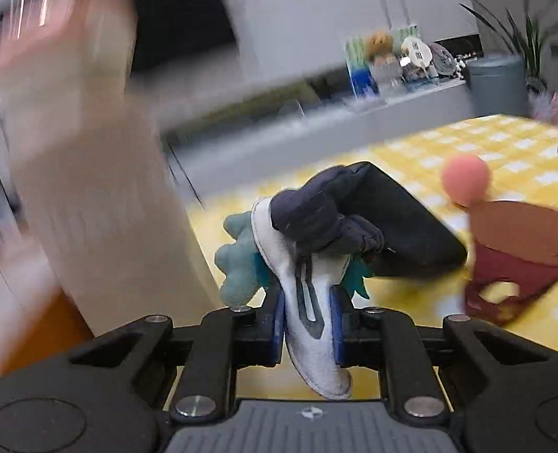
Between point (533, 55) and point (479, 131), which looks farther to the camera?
point (533, 55)

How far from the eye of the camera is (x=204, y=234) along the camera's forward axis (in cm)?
44.2

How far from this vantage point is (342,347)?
0.329 feet

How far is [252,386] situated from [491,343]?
0.590 ft

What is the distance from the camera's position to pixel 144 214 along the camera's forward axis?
0.520 feet

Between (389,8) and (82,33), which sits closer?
(82,33)

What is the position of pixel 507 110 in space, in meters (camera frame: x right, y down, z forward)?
(0.884, -0.443, 1.273)

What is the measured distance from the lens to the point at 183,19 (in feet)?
4.536

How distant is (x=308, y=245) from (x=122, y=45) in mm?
112

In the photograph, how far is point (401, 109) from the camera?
1453 millimetres

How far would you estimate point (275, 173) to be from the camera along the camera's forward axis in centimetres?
152.6

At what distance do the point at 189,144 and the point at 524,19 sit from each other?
5.937 ft

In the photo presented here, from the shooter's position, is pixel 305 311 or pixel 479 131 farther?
pixel 479 131

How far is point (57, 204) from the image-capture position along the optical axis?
0.152 m

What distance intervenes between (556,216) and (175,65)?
4.970ft

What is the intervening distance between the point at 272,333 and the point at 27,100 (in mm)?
139

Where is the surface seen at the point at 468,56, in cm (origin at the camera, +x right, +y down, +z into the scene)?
(91.6, -82.5, 160.2)

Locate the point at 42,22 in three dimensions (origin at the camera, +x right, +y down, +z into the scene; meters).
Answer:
(-0.101, -0.082, 0.124)

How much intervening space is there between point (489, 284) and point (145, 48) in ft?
5.150

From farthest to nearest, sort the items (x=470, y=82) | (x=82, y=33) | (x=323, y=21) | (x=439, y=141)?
1. (x=323, y=21)
2. (x=470, y=82)
3. (x=439, y=141)
4. (x=82, y=33)

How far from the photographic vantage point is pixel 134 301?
17.4 centimetres

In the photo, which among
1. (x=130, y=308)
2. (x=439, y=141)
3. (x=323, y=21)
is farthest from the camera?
(x=323, y=21)

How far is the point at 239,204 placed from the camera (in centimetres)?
49.6
